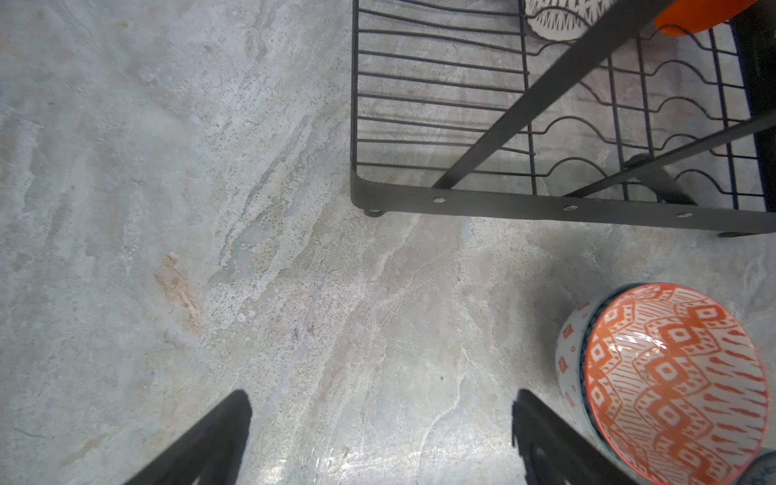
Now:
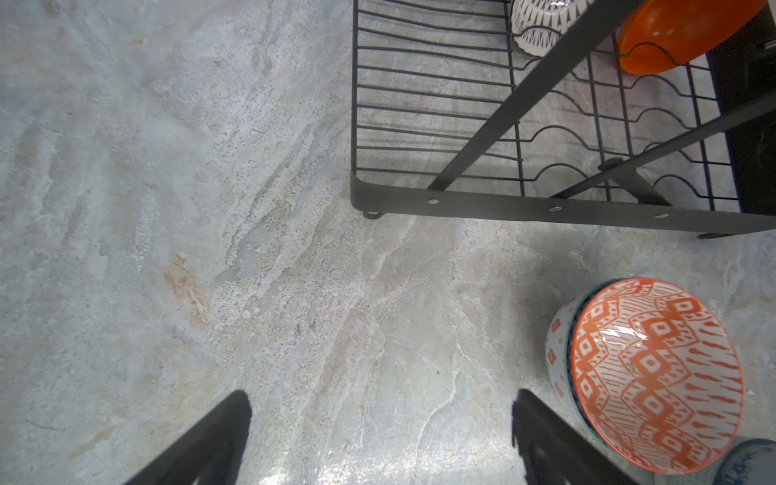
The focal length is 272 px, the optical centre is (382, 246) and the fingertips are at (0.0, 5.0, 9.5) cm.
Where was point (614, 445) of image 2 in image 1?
[629, 460]
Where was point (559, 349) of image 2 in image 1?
[571, 358]
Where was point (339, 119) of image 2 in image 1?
[339, 110]
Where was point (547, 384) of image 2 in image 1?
[555, 390]
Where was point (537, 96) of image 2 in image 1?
[560, 92]
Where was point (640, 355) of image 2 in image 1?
[655, 362]
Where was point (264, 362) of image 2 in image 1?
[260, 367]
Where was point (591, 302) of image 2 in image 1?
[606, 308]
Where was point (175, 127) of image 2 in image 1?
[164, 118]
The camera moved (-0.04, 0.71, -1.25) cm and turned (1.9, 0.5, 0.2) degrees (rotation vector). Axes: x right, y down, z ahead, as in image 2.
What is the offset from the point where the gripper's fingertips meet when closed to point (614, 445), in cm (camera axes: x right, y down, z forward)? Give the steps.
In image 1: (629, 460)
Lens distortion: small
Without the rotation = (629, 460) rotated by (-1.9, -0.5, -0.2) degrees = (632, 472)
Shift in y = 472 - 445 = 27 px
Pixels from centre = 472 - 246 = 226 px
Depth = (focal length × move down - pixels from centre × move ahead) / shift = (272 × 0.71 - 226 × (-1.25)) / 27 = (193.12 - (-282.5)) / 27 = 475.62 / 27 = 17.6 cm
Right of the camera ≈ 15.1 cm
Down from the camera ≈ 12.1 cm
From the fingertips = (right, down, depth) - fingertips = (15.1, 12.1, 17.6) - (0.0, 5.0, 9.5) = (15.1, 7.1, 8.1) cm
Would the fingertips close on that exact spot? no
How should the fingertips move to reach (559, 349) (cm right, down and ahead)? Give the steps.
In image 1: (571, 358)
Lens distortion: small
Without the rotation = (571, 358) rotated by (-1.9, -0.5, -0.2) degrees = (571, 367)
Shift in y = 367 - 349 = 18 px
Pixels from centre = 367 - 246 = 121 px
Depth = (focal length × move down - pixels from centre × move ahead) / shift = (272 × 0.71 - 121 × (-1.25)) / 18 = (193.12 - (-151.25)) / 18 = 344.37 / 18 = 19.1 cm
Right of the camera ≈ 12.5 cm
Down from the camera ≈ 6.8 cm
From the fingertips = (right, down, depth) - fingertips = (12.5, 6.8, 19.1) - (0.0, 5.0, 9.5) = (12.5, 1.8, 9.6) cm
Would the fingertips close on that exact spot? no
